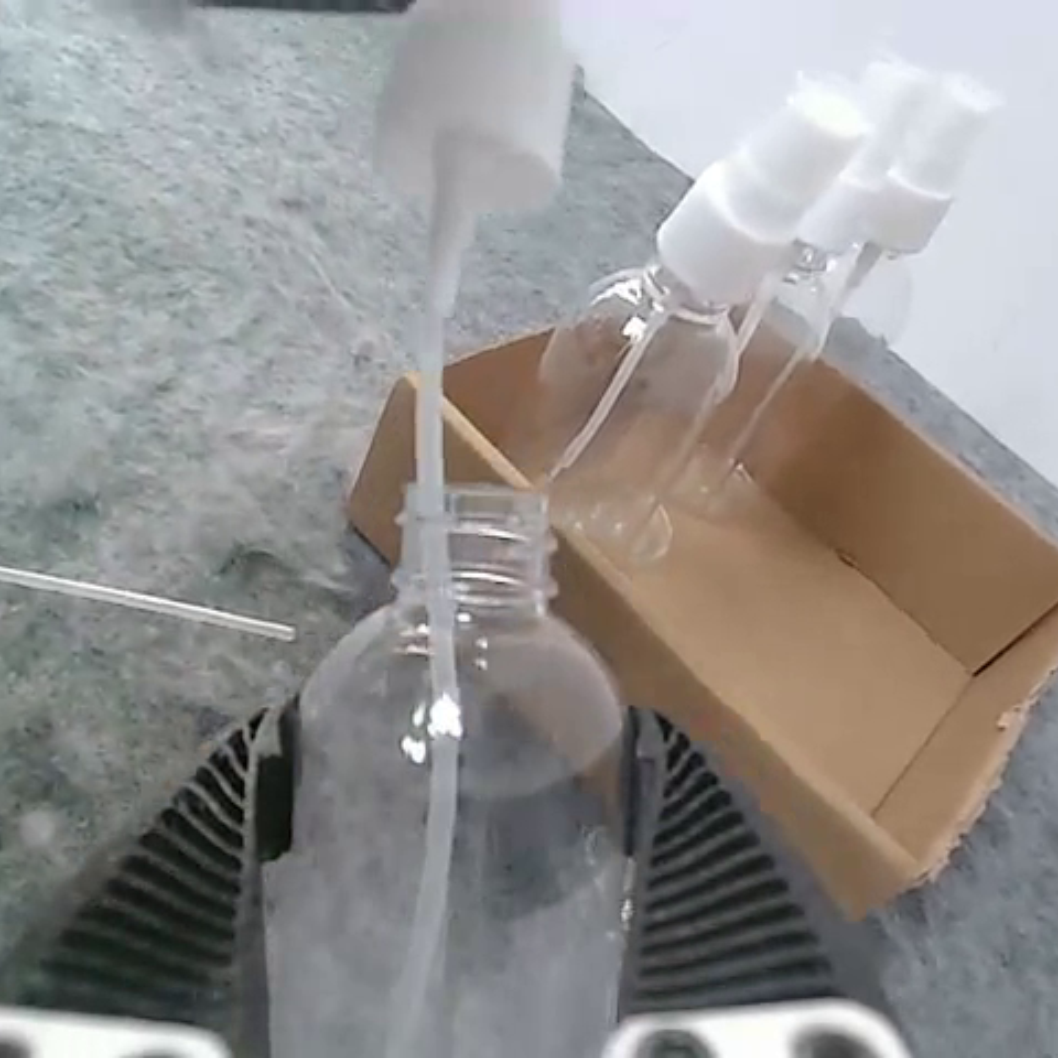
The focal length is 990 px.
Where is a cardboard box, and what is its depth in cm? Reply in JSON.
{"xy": [858, 633], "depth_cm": 30.4}
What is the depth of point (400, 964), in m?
0.115
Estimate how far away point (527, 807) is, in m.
0.117
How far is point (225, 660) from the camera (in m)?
0.225
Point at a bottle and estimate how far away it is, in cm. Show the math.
Position in the image: (329, 937)
Opposite edges: (300, 772), (620, 772)
Apparent size = 620 − 300 = 320 px
Actual size ≈ 3.9 cm
Depth = focal length × actual size ÷ apparent size = 990 × 3.9 ÷ 320 = 12.1 cm
